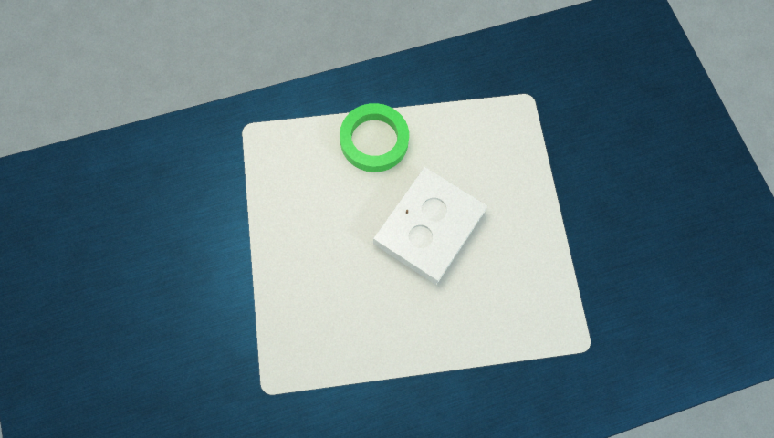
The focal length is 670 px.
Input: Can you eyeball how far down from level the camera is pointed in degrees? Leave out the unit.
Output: 71
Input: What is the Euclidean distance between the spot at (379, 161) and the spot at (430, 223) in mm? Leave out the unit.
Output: 131
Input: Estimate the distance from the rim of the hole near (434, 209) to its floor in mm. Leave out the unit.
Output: 7
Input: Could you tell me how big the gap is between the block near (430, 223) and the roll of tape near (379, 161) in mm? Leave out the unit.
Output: 42
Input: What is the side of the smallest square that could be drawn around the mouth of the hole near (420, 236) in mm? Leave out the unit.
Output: 38
